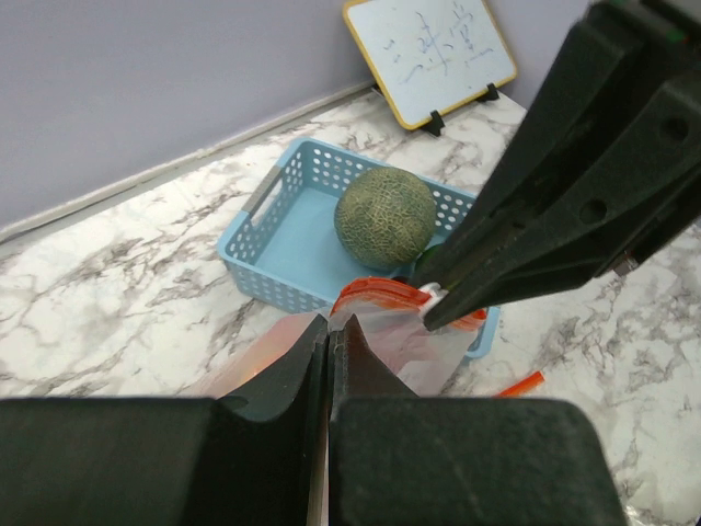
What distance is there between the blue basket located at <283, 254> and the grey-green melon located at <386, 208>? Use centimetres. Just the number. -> 16.0
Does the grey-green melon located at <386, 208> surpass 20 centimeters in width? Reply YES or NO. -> NO.
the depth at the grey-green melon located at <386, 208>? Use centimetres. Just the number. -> 45.5
